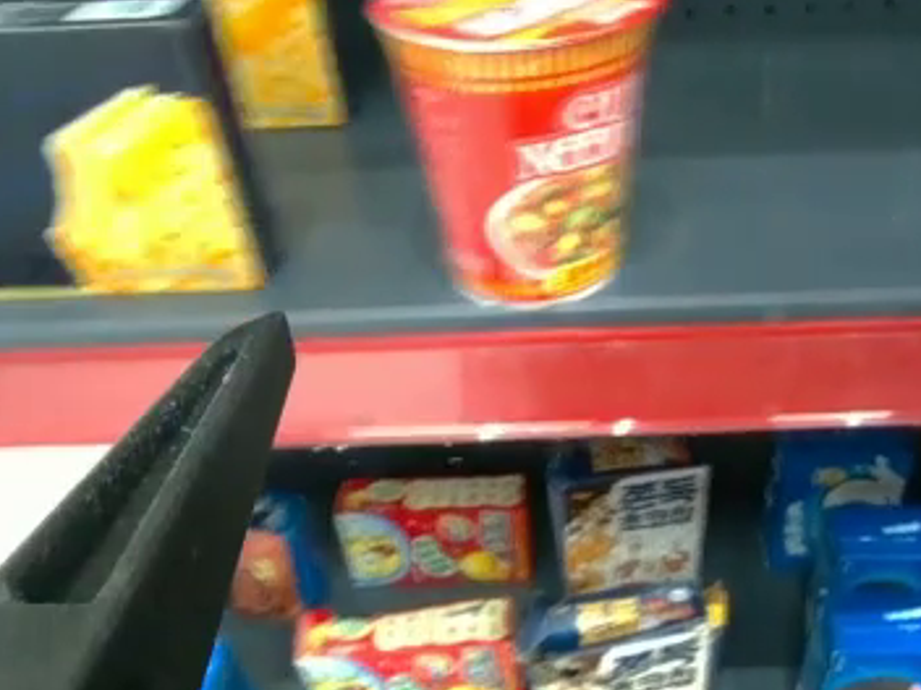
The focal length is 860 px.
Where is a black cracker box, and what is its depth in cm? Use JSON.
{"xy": [24, 147], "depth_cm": 28.0}
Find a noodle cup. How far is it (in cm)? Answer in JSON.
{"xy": [514, 32], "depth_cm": 23.7}
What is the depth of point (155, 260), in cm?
30.0
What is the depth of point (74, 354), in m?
0.27
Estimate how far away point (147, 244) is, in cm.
29.7
